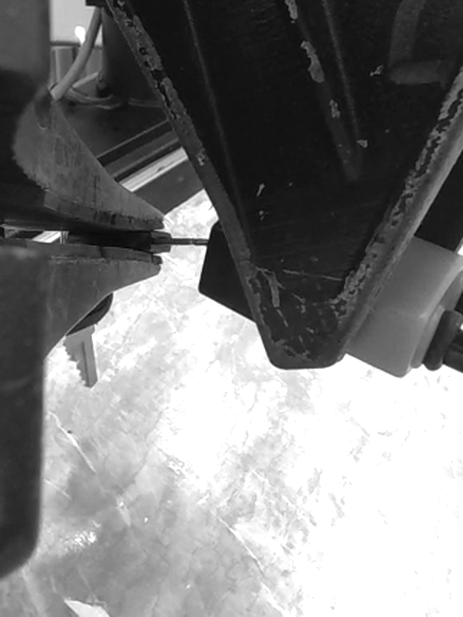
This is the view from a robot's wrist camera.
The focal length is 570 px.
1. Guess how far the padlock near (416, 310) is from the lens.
About 92 millimetres
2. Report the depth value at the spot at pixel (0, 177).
About 46 millimetres
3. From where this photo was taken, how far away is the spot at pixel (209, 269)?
About 109 millimetres
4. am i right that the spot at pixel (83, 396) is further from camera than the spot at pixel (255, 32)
Yep
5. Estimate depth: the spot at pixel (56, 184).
About 78 millimetres
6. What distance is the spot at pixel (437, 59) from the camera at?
About 66 millimetres
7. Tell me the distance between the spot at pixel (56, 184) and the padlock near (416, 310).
About 59 millimetres
